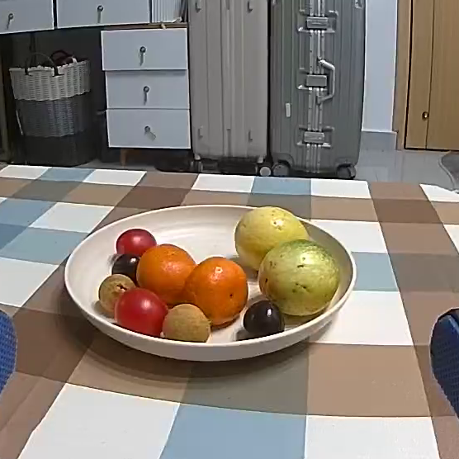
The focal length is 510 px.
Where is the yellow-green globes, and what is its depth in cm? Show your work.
Position in the image: (300, 278)
Edges: (272, 247), (330, 307)
Size in the image = √((330 − 272)² + (307 − 247)²) = 83 px
Real size ≈ 5.1 cm
Distance from the camera = focal length × real size / size in the image = 510 × 5.1 / 83 = 31.3 cm
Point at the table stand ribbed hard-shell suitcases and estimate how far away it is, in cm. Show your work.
Position in the image: (316, 80)
Edges: (269, 78), (364, 80)
Size in the image = √((364 − 269)² + (80 − 78)²) = 95 px
Real size ≈ 34.5 cm
Distance from the camera = focal length × real size / size in the image = 510 × 34.5 / 95 = 185.2 cm
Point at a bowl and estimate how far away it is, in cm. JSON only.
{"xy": [201, 348], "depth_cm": 24.8}
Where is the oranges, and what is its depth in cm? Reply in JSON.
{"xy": [167, 272], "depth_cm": 31.3}
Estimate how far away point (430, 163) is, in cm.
208.8
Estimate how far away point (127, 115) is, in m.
1.956
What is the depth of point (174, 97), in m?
1.900
